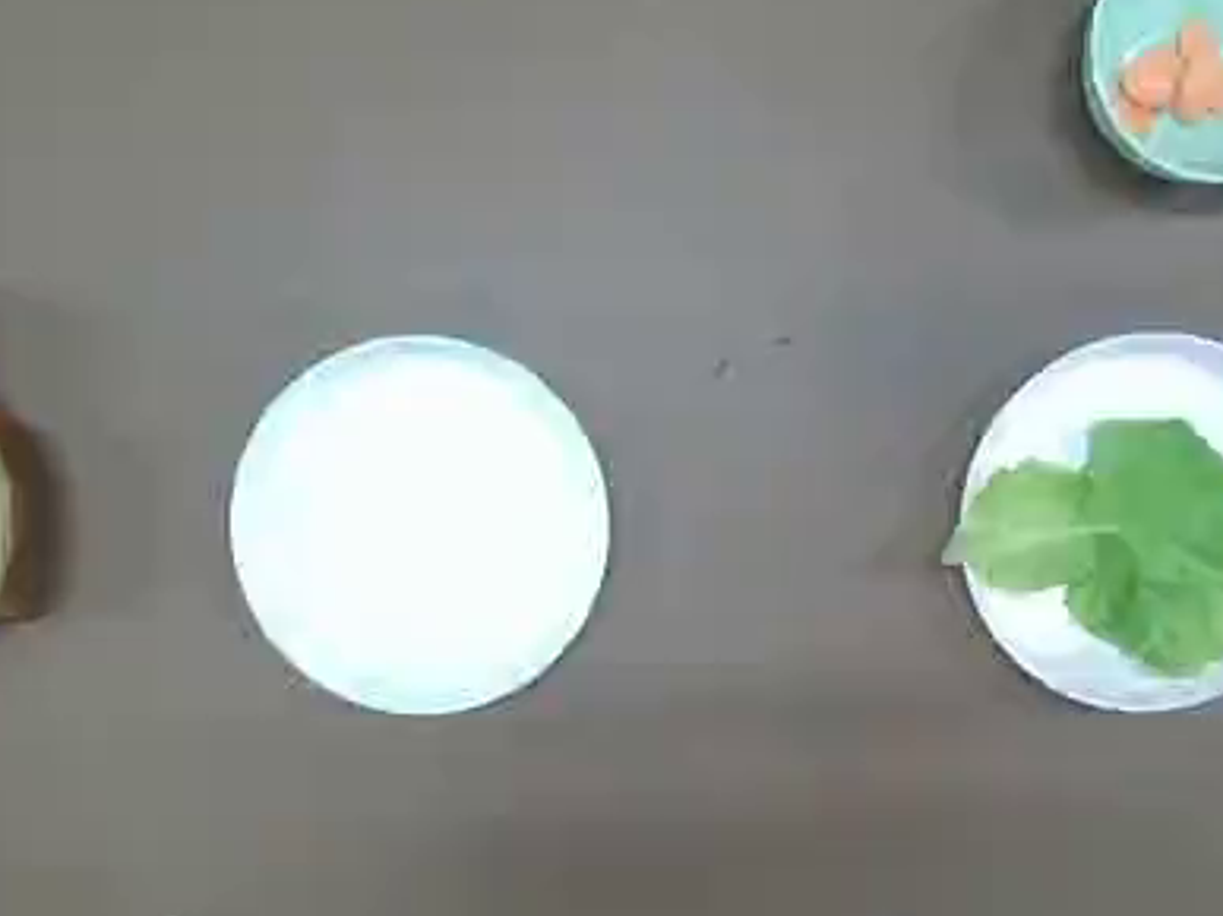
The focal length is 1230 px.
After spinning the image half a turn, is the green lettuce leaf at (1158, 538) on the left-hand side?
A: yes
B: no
A
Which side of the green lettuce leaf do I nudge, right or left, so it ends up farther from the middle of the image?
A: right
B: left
B
